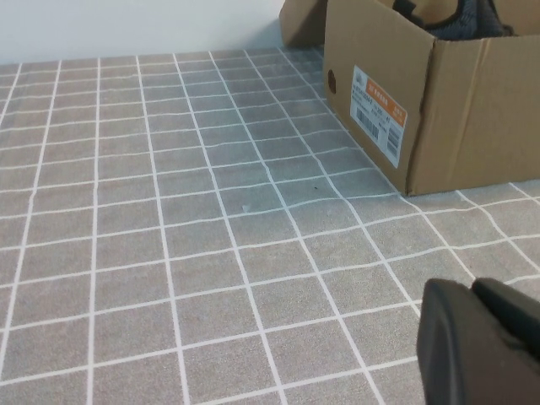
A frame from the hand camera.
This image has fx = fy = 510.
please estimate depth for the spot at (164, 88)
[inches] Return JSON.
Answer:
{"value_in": 23.7}
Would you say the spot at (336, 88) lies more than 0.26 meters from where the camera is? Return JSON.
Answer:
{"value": true}
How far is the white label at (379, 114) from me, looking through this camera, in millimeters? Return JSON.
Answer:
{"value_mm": 441}
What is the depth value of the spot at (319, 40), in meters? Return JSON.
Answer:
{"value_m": 0.683}
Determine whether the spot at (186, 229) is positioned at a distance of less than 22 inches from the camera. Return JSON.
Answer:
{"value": true}
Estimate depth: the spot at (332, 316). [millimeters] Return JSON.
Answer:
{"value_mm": 313}
